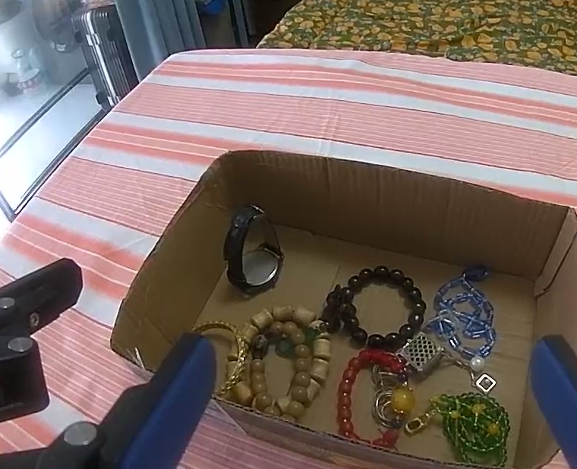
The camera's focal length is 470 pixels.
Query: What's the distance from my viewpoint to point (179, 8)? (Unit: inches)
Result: 71.8 inches
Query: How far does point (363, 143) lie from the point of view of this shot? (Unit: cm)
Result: 53.5 centimeters
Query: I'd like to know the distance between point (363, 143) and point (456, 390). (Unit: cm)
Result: 31.6 centimeters
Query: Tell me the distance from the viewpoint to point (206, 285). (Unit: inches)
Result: 16.0 inches
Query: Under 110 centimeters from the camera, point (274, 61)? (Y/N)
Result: Y
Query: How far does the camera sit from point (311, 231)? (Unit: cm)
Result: 43.5 centimeters
